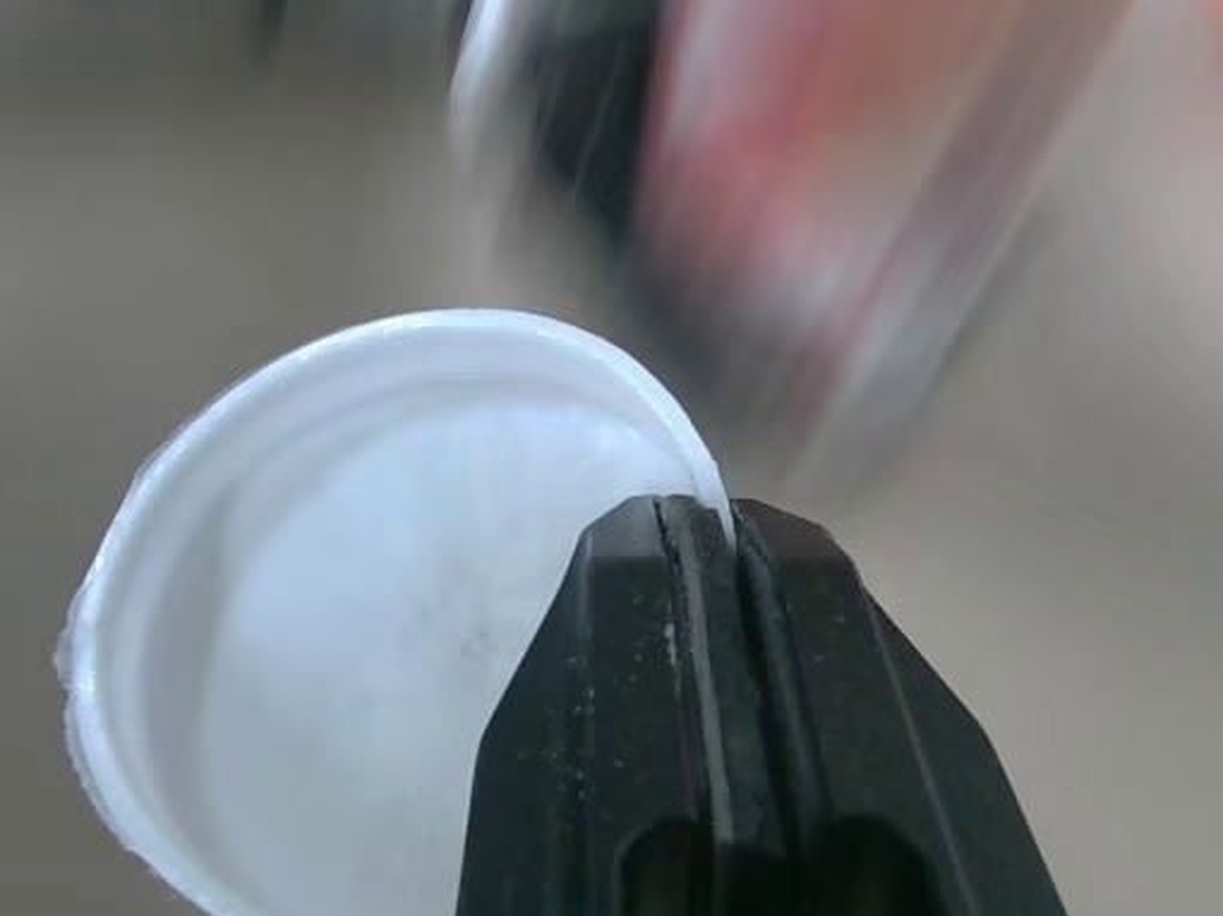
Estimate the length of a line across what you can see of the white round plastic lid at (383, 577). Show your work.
True size: about 6.2 cm
Endpoints: (189, 895), (541, 320)
Size in pixels = sqrt((541 - 189)^2 + (895 - 320)^2) = 674 px
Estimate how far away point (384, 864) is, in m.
0.092
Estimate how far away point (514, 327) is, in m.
0.098
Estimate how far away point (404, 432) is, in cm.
10.3
